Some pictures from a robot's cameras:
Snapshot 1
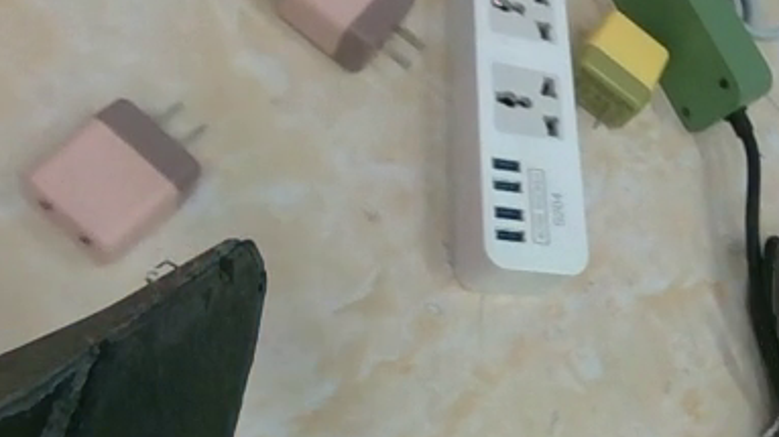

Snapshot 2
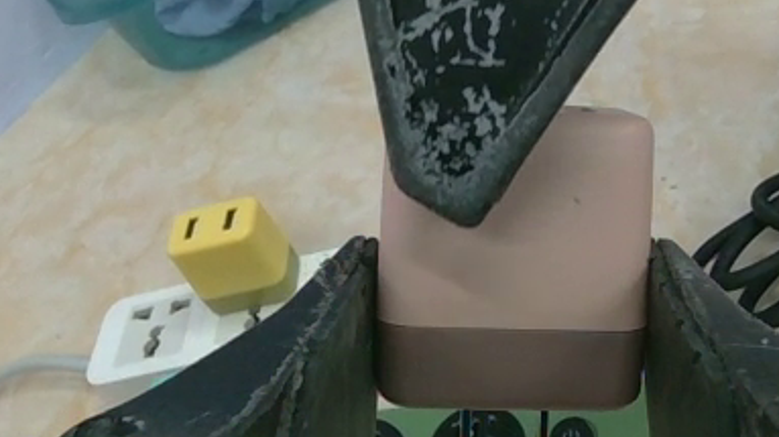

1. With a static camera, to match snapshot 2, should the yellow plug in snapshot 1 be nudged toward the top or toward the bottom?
Toward the bottom
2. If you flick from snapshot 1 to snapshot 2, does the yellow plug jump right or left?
Left
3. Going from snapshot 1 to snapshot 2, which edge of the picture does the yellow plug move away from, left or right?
Right
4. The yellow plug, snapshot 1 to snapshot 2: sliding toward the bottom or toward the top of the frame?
Toward the bottom
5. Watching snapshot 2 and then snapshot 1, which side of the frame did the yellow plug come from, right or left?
Left
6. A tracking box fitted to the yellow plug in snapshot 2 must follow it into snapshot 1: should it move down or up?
Up
